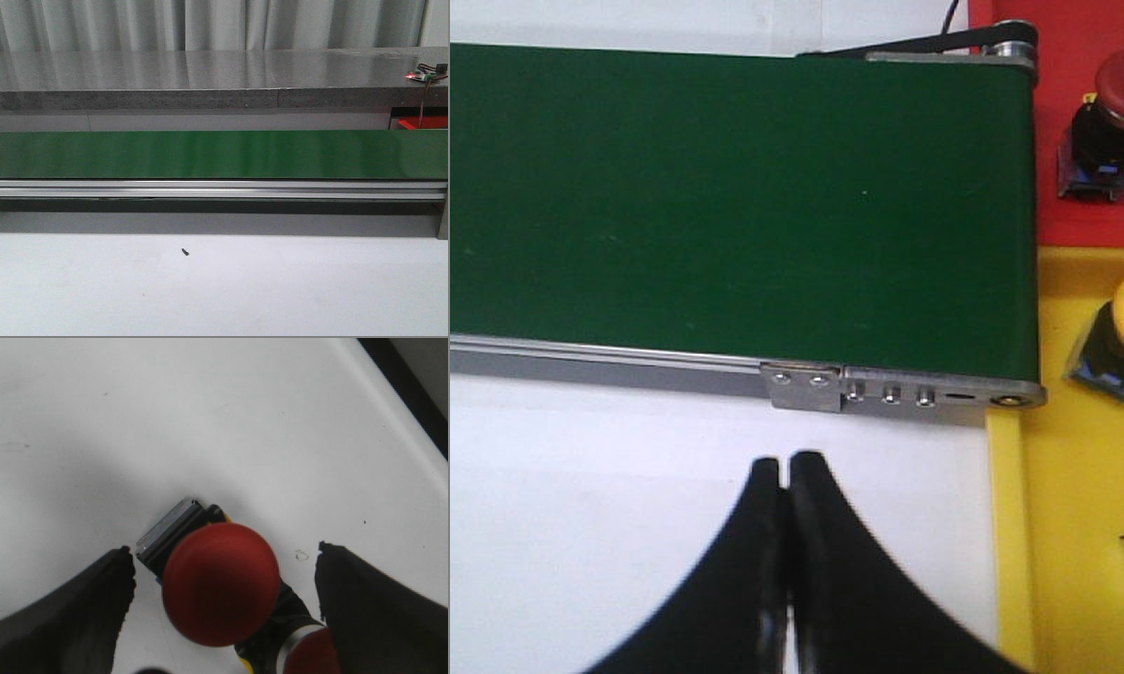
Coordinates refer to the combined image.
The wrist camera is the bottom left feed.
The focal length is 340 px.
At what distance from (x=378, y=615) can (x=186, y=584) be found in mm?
53

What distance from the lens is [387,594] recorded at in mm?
83

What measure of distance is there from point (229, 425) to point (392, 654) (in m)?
0.13

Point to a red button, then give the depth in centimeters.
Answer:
[220, 583], 10.7 centimeters

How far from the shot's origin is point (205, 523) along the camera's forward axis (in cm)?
15.4

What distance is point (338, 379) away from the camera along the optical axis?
20.6cm

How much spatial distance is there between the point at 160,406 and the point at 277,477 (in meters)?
0.07

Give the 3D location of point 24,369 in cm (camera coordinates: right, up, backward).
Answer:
(-8.8, 5.4, -15.3)

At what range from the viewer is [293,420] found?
0.20m

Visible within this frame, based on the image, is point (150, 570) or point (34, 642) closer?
point (34, 642)

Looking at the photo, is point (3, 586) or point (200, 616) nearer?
point (200, 616)

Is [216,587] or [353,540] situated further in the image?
[353,540]

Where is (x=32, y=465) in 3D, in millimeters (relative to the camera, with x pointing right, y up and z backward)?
(-87, 11, -156)

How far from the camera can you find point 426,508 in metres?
0.23

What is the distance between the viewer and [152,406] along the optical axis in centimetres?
17.1

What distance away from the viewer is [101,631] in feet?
0.32

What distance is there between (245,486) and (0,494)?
11.6 cm

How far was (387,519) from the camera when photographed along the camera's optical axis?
222 mm
